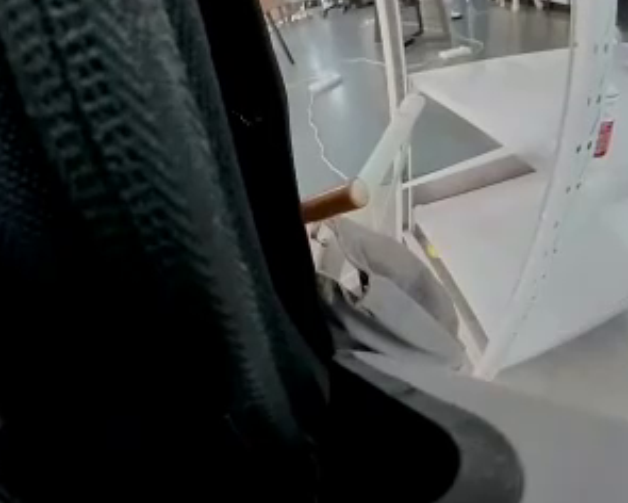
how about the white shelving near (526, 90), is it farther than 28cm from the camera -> Yes
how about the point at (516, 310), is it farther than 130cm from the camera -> No
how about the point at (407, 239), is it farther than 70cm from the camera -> Yes
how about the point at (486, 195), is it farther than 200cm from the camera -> No
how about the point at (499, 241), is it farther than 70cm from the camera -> Yes
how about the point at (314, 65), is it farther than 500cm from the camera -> No
